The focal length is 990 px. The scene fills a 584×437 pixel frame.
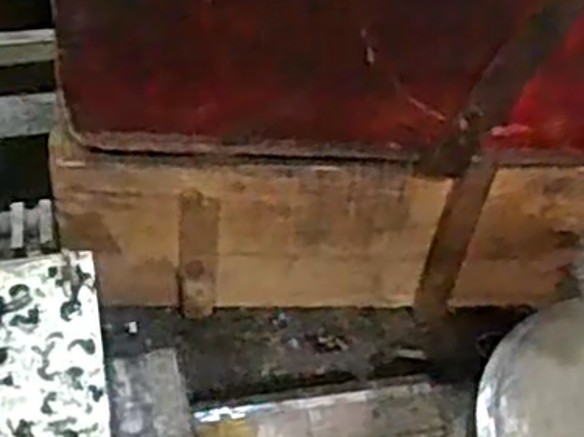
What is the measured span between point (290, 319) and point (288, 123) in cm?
19.5

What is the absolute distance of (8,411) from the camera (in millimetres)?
448

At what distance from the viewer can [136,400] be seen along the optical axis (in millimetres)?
518

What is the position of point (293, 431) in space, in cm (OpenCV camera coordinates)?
(0.1, 11.4, 53.8)

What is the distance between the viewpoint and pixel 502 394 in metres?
0.53

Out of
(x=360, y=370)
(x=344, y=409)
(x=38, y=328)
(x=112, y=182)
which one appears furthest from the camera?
(x=360, y=370)

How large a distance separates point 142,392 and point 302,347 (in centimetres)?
21.1

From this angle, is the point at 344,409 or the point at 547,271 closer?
the point at 344,409

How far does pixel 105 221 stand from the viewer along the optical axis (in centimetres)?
63.5

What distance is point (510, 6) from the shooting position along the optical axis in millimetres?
521

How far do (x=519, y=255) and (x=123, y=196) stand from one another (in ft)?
0.91

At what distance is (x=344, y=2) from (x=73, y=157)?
0.642ft

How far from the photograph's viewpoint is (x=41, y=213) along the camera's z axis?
0.54 metres

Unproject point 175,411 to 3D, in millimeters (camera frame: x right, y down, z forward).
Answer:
(-61, 101, 521)

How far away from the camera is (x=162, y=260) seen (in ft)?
2.18

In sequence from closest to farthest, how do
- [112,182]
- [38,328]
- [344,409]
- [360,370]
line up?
[38,328]
[344,409]
[112,182]
[360,370]

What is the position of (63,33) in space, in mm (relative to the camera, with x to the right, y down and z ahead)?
(-122, -98, 518)

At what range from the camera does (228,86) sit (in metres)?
0.56

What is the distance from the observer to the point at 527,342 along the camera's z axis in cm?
55.7

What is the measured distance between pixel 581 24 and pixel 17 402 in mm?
363

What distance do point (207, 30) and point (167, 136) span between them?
0.09m

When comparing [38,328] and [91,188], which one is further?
[91,188]
